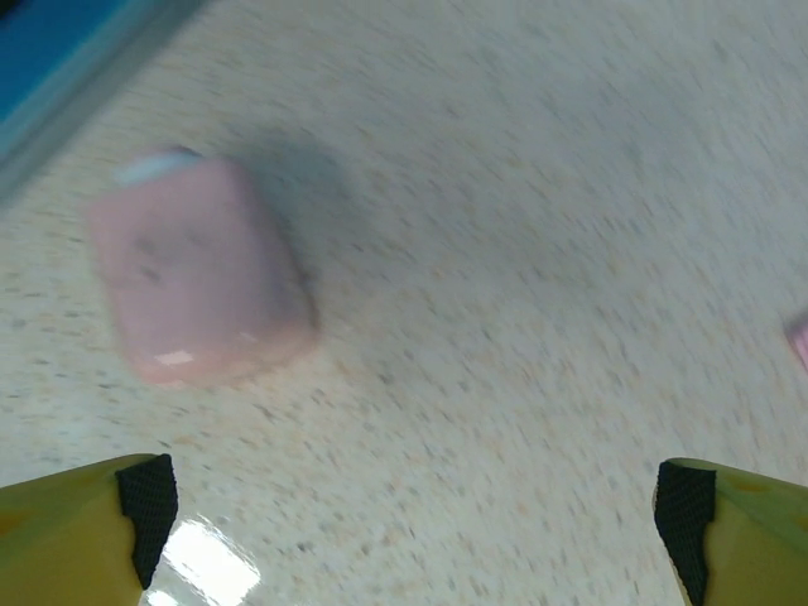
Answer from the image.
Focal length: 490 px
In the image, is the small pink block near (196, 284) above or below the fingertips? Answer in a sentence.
In the image, the small pink block near (196, 284) is above the fingertips.

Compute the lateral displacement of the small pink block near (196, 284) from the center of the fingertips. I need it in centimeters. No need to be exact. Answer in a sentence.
To be in line with the small pink block near (196, 284), the fingertips should slide 6 centimeters left.

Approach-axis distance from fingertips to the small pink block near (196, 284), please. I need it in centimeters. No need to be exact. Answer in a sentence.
Along the tool axis, the small pink block near (196, 284) sits beyond the tool tip by 6 centimeters.

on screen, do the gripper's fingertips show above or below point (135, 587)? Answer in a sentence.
The gripper's fingertips appear above point (135, 587) in the photo.

